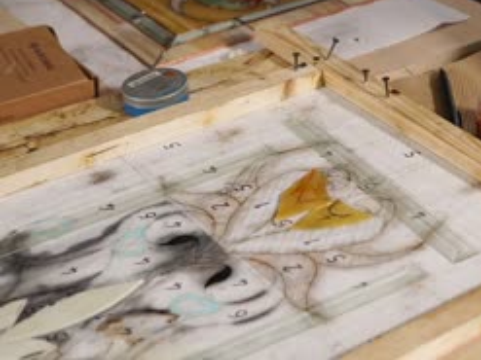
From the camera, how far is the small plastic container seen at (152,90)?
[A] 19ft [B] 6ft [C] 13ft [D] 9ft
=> [B]
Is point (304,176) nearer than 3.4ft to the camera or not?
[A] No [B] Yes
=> [A]
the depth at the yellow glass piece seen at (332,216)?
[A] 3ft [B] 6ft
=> [B]
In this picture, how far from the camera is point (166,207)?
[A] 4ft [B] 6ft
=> [B]
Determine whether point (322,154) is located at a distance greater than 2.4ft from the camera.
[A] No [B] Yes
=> [B]
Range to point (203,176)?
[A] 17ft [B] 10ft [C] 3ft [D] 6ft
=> [D]
